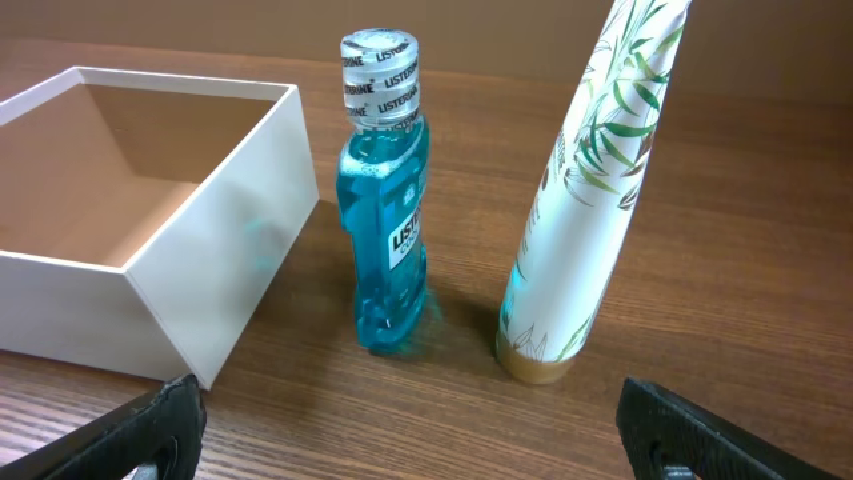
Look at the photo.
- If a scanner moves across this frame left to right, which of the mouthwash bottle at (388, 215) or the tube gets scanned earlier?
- the mouthwash bottle
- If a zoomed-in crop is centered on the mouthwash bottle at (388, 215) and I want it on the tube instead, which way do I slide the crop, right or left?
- right
